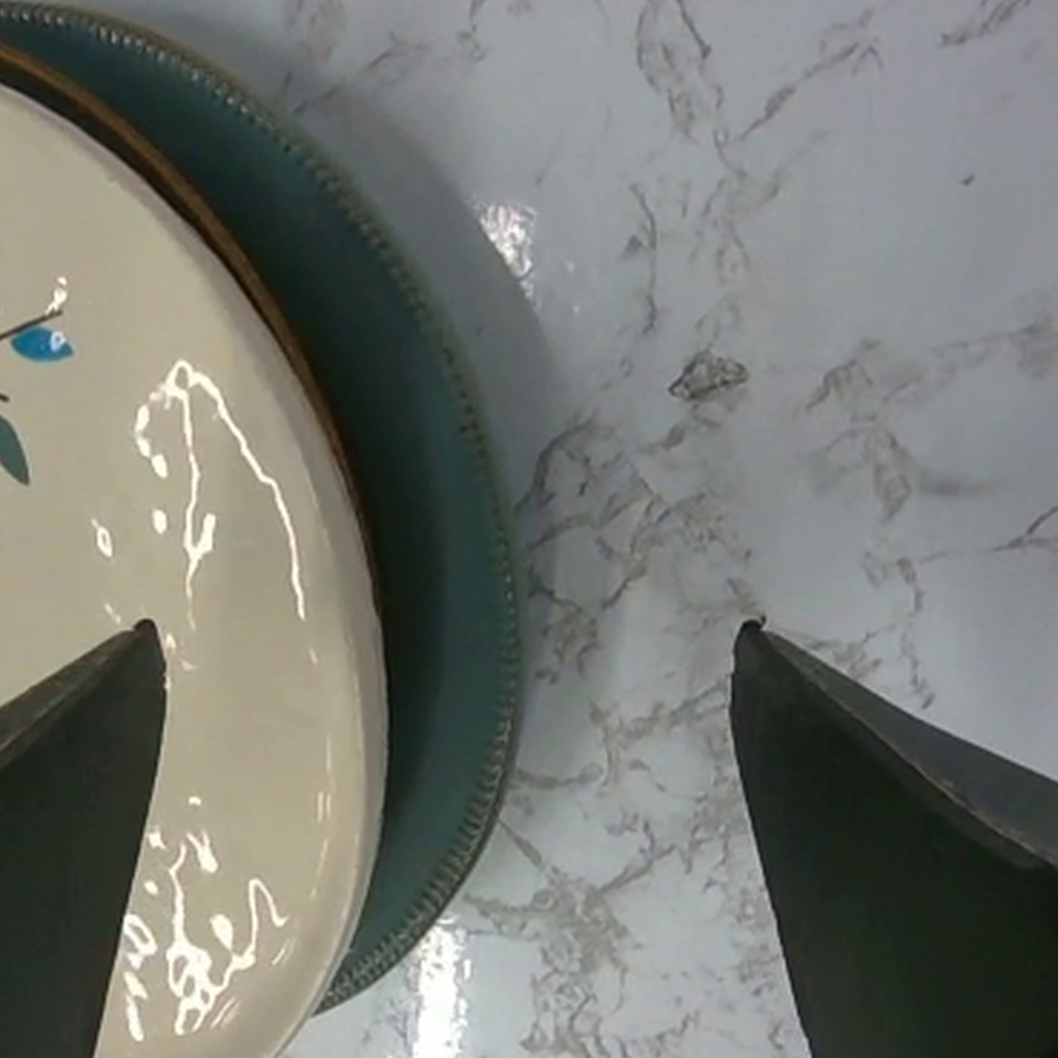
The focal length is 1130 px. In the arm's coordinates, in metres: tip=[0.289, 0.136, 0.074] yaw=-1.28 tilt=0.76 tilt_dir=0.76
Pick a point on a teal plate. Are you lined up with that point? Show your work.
Teal plate: pixel (359, 308)
Where the gripper would land, going straight down: (582, 551)
Gap right in the picture ~ -0.033 m
Gap up in the picture ~ 0.044 m
Picture right, in the arm's axes = (cos(yaw), sin(yaw)) = (cos(-1.28), sin(-1.28)) = (0.287, -0.958)
Picture up, in the arm's axes = (-sin(yaw), cos(yaw)) = (0.958, 0.287)
Move = gap right * picture right + gap up * picture up = -0.033 * (0.287, -0.958) + 0.044 * (0.958, 0.287) = (0.033, 0.044) m
Goal = tip + move = (0.289, 0.136) + (0.033, 0.044) = (0.322, 0.180) m
Length of the move = sqrt(0.033**2 + 0.044**2) = 0.055 m
Lined up (within 0.02 m)? 0.055 >= 0.02, so no
